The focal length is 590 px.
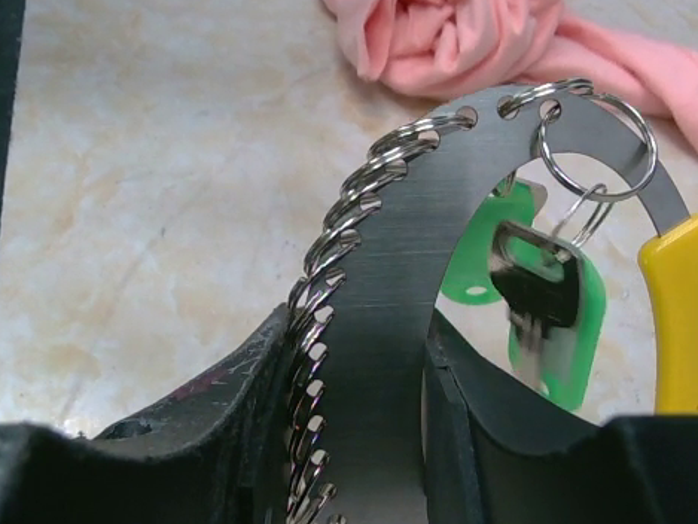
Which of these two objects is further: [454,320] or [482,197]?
[454,320]

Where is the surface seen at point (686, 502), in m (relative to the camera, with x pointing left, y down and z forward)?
(-0.021, 0.015, 0.035)

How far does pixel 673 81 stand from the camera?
37.9 cm

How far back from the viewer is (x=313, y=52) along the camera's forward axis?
0.401 meters

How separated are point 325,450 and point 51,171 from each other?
24.2cm

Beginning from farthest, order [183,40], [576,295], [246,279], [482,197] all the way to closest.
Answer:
[183,40]
[246,279]
[576,295]
[482,197]

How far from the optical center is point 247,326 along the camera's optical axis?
0.836ft

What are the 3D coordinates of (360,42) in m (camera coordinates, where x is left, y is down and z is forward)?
(-0.007, -0.131, 0.343)

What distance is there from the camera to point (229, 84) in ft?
1.197

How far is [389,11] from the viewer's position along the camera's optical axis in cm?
35.3

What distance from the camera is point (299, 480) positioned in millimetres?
122

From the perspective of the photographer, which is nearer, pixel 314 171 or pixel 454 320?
pixel 454 320

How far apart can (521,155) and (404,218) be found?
28 millimetres

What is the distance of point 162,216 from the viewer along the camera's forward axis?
28.8 cm

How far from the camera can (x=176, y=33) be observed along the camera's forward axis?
39.4 cm

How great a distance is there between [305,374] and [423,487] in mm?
35

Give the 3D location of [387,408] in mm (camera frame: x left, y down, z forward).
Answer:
(-8, 30, 122)

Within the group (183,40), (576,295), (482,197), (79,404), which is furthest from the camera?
(183,40)

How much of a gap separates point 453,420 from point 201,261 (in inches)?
7.91

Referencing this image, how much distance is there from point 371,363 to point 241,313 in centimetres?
14.7

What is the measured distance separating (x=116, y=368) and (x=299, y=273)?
8.8 cm

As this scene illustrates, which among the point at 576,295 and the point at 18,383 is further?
the point at 18,383

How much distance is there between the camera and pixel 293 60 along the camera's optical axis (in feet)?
1.287
